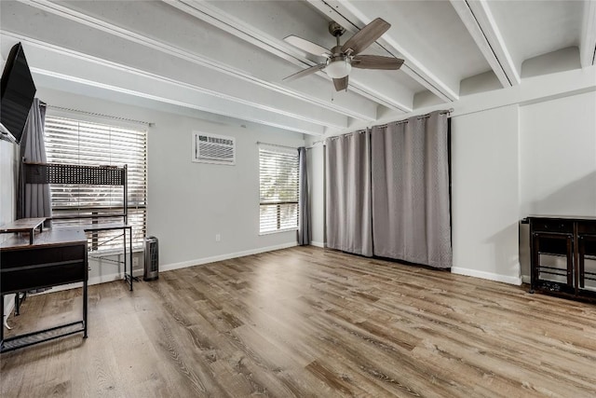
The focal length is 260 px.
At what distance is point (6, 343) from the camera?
206cm

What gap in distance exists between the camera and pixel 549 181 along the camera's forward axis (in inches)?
128

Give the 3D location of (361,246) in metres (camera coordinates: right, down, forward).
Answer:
(1.22, 0.91, 4.97)

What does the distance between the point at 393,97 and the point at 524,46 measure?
147 centimetres

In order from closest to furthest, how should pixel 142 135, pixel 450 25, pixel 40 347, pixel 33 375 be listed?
pixel 33 375, pixel 40 347, pixel 450 25, pixel 142 135

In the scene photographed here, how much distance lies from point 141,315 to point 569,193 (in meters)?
5.03

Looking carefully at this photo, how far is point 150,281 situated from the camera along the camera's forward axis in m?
3.62

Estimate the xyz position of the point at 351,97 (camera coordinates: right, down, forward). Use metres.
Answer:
(0.86, -1.62, 4.16)

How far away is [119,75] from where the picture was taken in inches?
124

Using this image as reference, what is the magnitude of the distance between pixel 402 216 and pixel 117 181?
428 cm

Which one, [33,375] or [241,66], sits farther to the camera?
[241,66]

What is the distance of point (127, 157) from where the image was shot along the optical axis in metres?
3.83

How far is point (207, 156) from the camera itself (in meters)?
4.55

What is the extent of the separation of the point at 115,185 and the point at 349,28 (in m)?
3.60

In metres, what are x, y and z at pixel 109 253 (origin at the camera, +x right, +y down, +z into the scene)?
(-2.63, 0.77, 3.63)

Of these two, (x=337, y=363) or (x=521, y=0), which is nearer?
(x=337, y=363)

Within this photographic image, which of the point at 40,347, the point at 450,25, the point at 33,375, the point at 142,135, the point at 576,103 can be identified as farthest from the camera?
the point at 142,135

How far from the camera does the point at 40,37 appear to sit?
2.14 meters

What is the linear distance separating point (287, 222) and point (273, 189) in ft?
2.82

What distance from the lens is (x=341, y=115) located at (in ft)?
17.0

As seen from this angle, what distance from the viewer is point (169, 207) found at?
4160mm

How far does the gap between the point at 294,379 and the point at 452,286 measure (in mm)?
2593

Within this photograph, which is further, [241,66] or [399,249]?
[399,249]
